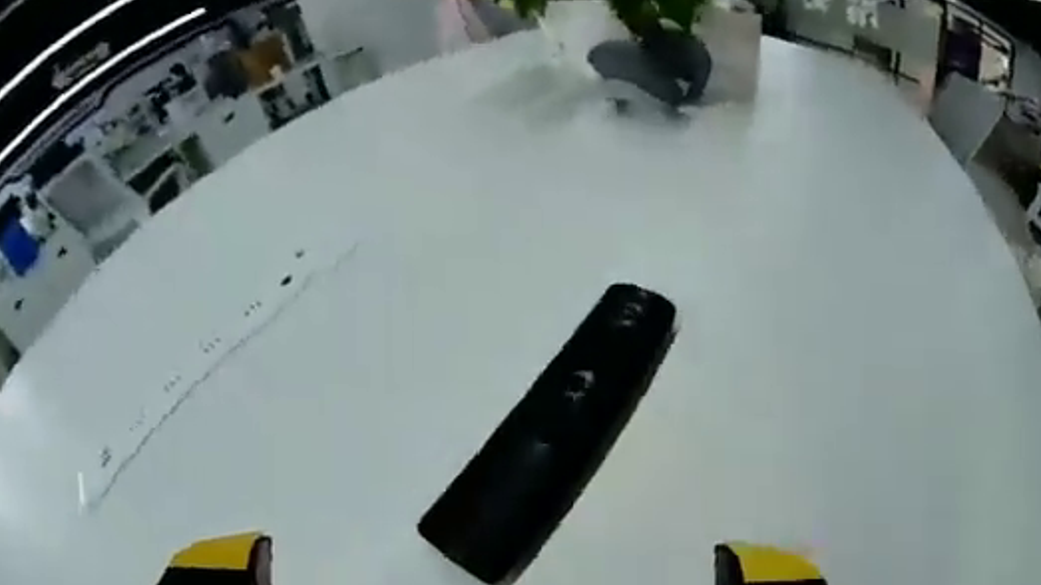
Let me know whether the long black remote control exceeds 8.7 cm in width. Format: JSON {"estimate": false}
How far does the white table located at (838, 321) lie from the point of view of this shot? Measure in cm. Format: JSON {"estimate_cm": 18.5}
